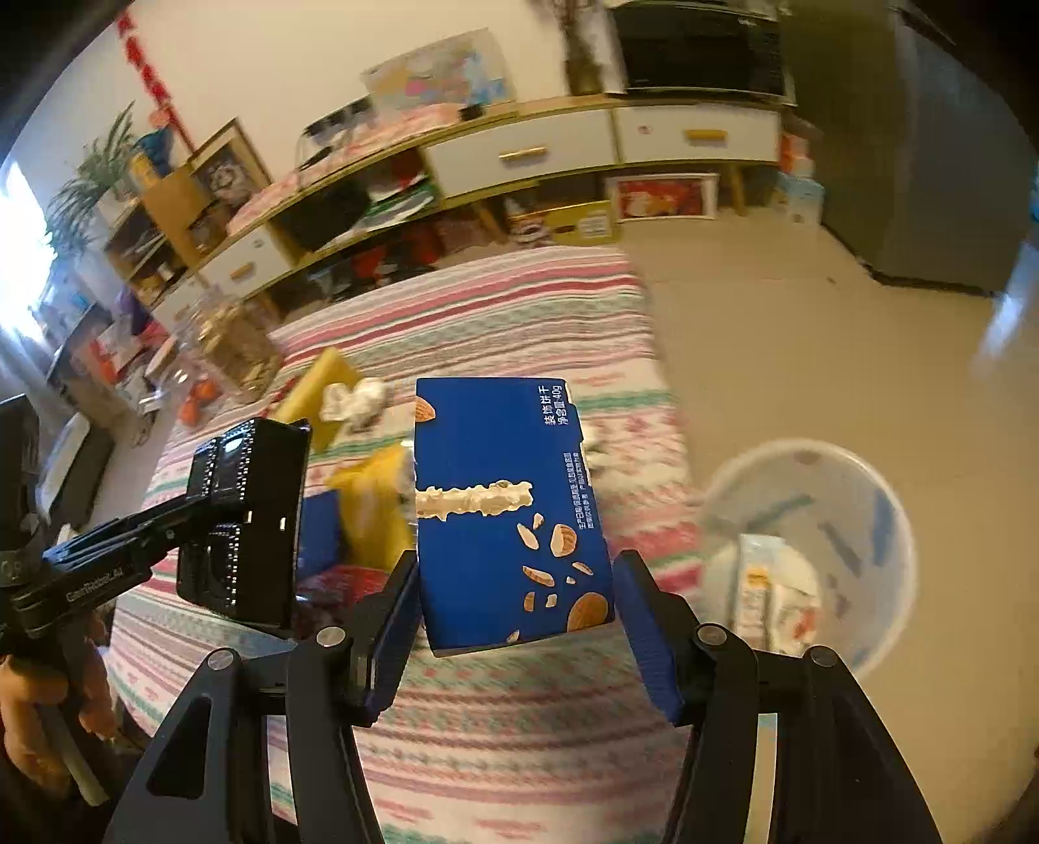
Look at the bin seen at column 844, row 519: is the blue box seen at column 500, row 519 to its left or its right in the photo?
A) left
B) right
A
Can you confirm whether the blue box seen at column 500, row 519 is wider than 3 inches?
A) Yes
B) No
B
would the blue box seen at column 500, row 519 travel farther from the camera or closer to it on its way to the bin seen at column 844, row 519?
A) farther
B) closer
A
